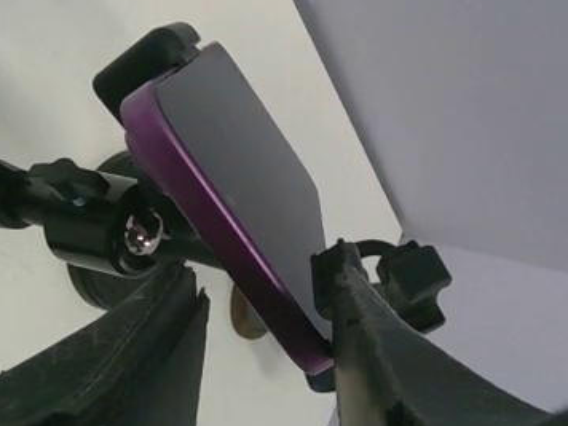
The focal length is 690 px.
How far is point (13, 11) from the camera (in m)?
0.371
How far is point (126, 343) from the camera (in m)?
0.097
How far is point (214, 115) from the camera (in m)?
0.163
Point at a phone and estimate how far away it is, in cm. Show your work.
Position in the image: (209, 147)
Endpoints: (160, 75), (313, 299)
Span in pixels = √((313 - 160)² + (299 - 75)²) = 271 px
Physical span ≈ 5.8 cm
Depth = focal length × physical span / span in pixels = 690 × 5.8 / 271 = 14.8 cm
